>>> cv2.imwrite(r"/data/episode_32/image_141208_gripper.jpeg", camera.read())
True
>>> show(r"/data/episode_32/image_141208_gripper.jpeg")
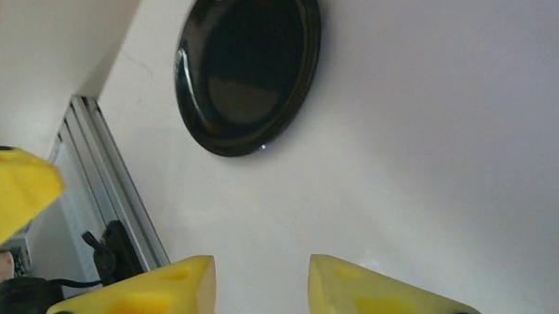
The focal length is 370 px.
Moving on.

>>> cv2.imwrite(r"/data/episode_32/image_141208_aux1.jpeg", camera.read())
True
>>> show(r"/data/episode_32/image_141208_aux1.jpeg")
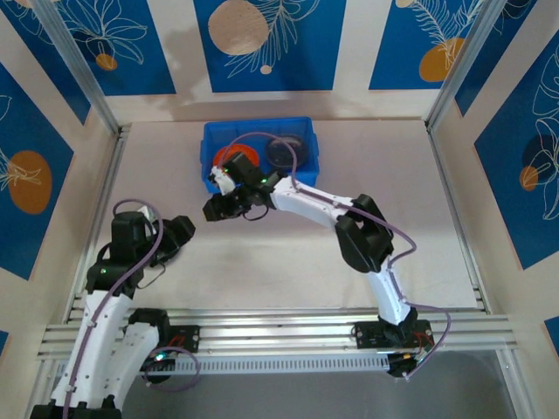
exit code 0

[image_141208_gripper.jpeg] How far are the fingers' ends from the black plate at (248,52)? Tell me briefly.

20.6 centimeters in a straight line.

